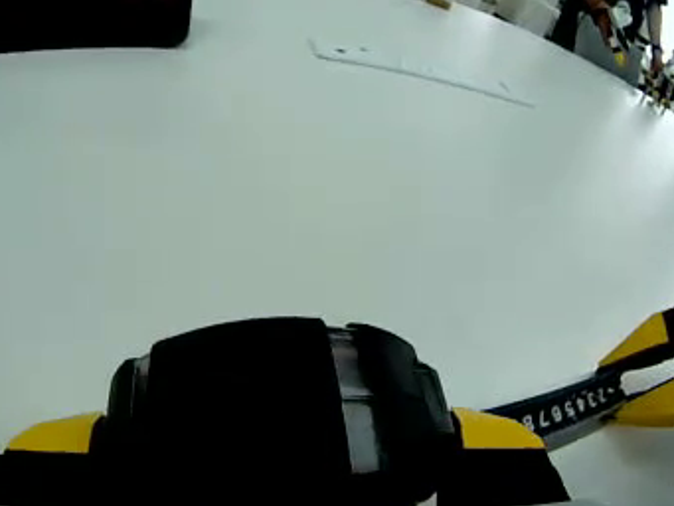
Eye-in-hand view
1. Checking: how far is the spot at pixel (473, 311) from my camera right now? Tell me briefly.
The spot at pixel (473, 311) sits about 22 cm away.
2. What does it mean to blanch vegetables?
Boil briefly, then cool in ice water
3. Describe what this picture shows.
A robot's wrist view of a white tabletop, with a bulky black object between yellow-tipped fingers at the bottom and a numbered strip reaching another yellow-and-black gripper at the right.
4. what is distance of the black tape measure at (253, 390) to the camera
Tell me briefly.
7 cm from the camera.
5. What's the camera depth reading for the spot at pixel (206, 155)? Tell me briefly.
About 25 cm.
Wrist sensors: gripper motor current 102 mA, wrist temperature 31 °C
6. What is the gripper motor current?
102 mA
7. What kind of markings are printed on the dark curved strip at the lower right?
White numbers
